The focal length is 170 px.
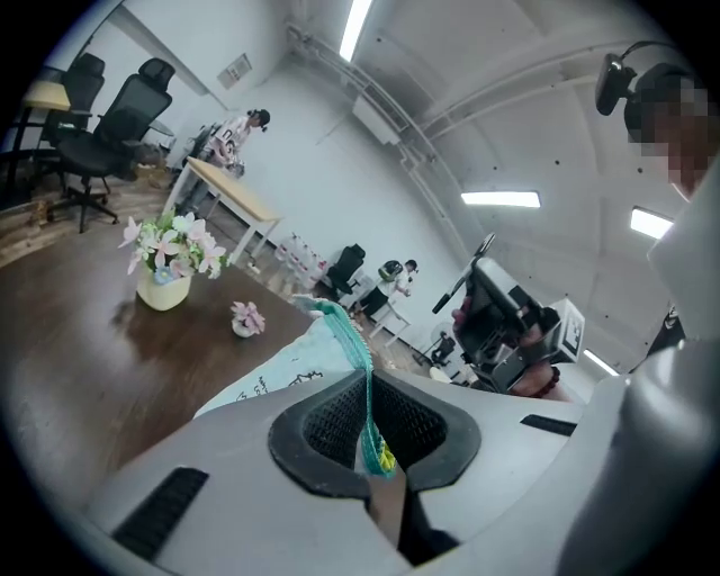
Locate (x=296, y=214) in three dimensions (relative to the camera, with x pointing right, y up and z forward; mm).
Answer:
(-1281, 1355, 2880)

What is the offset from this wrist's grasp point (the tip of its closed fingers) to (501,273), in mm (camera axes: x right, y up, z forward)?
(152, 69, 61)

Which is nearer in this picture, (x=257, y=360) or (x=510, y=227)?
(x=257, y=360)

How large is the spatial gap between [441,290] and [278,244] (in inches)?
160.26

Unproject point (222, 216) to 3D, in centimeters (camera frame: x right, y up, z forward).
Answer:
(-240.1, 118.9, 223.2)

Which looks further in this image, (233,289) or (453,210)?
(453,210)

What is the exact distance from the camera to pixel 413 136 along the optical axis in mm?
2314

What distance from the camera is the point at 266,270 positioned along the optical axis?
2.216 metres

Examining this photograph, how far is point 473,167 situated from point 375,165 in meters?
1.815

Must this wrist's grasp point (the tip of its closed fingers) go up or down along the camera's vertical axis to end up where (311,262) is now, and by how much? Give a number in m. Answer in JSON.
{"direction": "up", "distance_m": 0.482}

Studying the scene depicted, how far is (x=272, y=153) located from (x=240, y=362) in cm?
350.5

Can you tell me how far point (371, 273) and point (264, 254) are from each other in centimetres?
215.0

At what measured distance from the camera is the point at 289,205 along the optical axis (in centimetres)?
278.6

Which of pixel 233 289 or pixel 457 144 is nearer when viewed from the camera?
pixel 233 289

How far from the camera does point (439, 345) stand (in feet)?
14.934

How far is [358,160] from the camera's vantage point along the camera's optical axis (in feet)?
9.011

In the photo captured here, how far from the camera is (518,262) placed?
135.30 inches

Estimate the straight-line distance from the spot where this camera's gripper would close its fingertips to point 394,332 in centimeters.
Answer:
457.8

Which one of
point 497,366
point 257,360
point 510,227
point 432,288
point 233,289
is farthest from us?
point 432,288

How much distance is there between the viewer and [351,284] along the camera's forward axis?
3451mm

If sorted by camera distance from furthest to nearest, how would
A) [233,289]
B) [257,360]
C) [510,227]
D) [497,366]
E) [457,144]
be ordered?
[510,227]
[457,144]
[233,289]
[257,360]
[497,366]

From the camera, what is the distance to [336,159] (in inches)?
104.55

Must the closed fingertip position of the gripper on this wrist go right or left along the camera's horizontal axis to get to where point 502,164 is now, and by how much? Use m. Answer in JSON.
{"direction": "right", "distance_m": 2.123}

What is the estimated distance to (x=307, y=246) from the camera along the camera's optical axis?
3005 millimetres

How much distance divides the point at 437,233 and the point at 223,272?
4063 millimetres

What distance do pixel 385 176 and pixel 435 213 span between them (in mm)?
1265

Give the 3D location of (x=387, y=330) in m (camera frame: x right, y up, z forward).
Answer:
(0.580, -1.143, 4.449)
